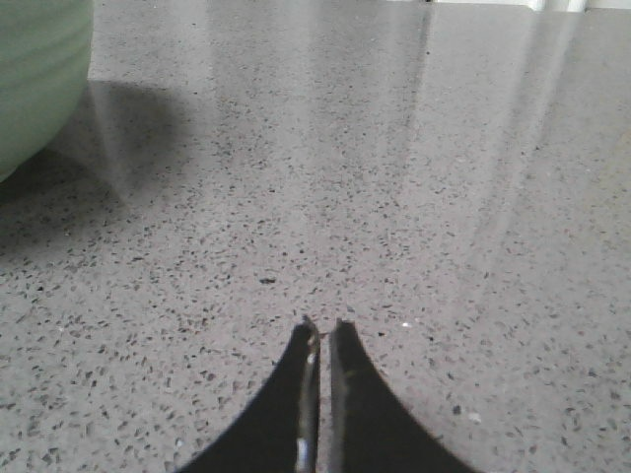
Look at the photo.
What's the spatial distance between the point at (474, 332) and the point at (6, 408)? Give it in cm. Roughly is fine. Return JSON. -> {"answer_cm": 15}
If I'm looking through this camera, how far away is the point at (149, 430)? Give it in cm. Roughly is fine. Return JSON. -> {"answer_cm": 14}
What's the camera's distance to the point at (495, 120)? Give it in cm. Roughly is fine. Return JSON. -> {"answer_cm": 32}
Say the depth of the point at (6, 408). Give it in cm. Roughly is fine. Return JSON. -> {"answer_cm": 14}
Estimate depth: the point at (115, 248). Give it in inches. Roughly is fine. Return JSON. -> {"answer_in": 8}
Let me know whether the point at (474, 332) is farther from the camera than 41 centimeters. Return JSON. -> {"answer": false}
